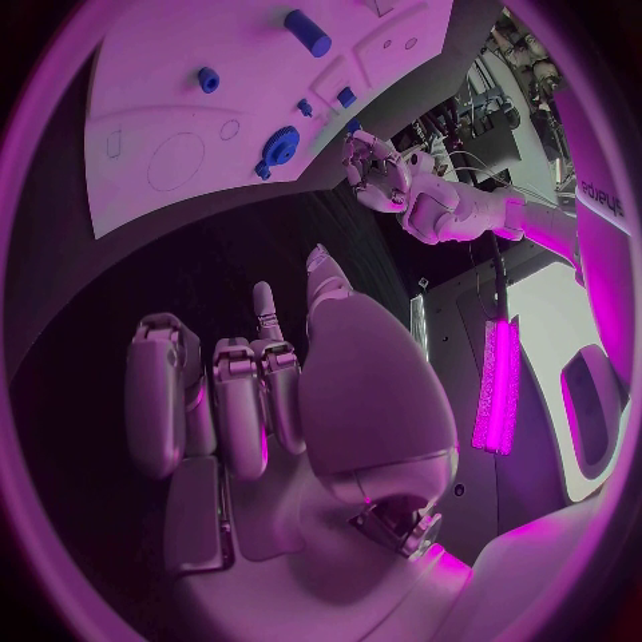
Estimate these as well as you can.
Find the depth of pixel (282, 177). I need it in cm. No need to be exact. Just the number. 32
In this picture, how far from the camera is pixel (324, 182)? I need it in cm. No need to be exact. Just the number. 55
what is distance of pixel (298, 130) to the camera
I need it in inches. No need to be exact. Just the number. 9
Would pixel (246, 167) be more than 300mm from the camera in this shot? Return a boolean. False
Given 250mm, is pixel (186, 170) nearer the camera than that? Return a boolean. True
